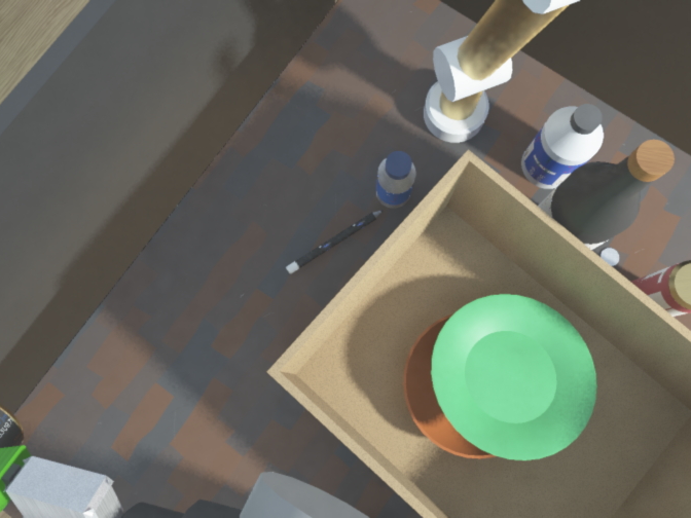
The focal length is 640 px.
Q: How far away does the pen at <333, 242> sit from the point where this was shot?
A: Approximately 797 mm.
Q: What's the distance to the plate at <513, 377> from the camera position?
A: About 716 mm from the camera.
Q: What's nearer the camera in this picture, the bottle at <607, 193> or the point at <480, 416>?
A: It looks like the bottle at <607, 193> is nearer.
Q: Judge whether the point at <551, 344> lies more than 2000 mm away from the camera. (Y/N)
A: N.
